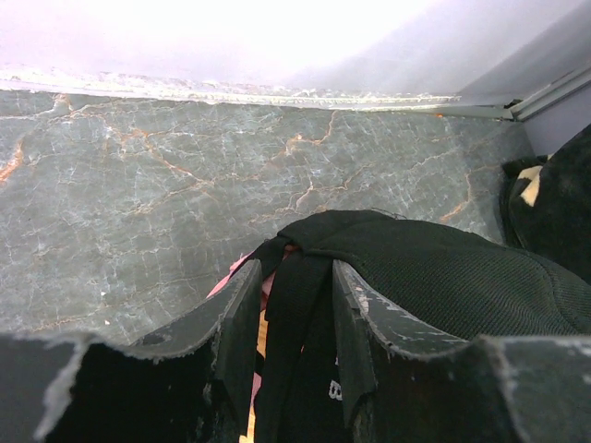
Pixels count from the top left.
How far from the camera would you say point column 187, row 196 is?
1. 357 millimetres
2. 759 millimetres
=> 1
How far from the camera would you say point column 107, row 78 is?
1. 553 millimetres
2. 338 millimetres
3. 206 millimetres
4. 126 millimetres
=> 2
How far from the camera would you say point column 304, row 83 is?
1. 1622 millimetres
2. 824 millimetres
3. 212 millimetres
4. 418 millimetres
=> 4
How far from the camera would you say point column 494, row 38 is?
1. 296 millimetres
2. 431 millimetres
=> 2
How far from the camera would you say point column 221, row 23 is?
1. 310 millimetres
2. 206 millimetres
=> 1
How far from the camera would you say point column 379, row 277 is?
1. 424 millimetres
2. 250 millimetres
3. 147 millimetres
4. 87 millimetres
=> 3
